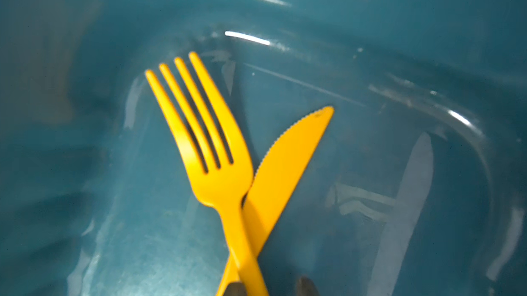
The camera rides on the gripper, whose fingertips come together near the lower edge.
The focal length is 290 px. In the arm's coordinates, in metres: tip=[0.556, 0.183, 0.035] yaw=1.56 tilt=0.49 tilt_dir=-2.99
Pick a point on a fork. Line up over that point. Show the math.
Fork: at (213, 159)
Spot straight below the gripper: (263, 295)
Offset right in the picture: about -0.017 m
Offset up in the picture: about 0.043 m
Picture right, in the arm's axes = (cos(yaw), sin(yaw)) = (cos(1.56), sin(1.56)) = (0.011, 1.000)
Picture up, in the arm's axes = (-sin(yaw), cos(yaw)) = (-1.000, 0.011)
Move = offset right * picture right + offset up * picture up = -0.017 * (0.011, 1.000) + 0.043 * (-1.000, 0.011) = (-0.043, -0.017) m
Goal = tip + move = (0.556, 0.183) + (-0.043, -0.017) = (0.513, 0.166) m
Length of the move = sqrt((-0.043)^2 + (-0.017)^2) = 0.046 m
Lined up already (within 0.02 m)? 0.046 >= 0.02, so no
